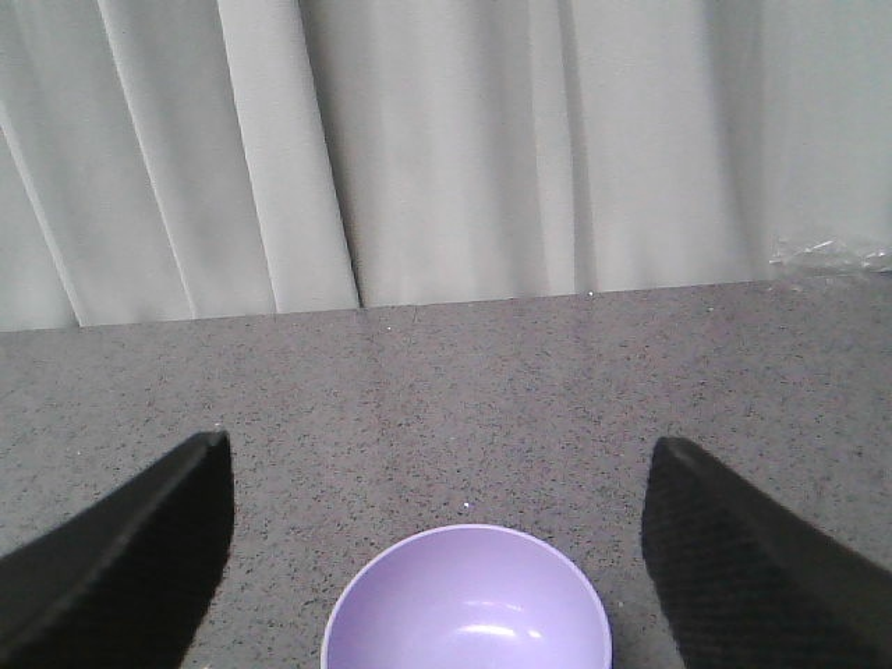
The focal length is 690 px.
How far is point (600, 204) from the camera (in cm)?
72.1
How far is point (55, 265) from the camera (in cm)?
77.5
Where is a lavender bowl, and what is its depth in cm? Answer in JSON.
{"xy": [460, 595], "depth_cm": 37.8}
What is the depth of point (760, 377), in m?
0.579
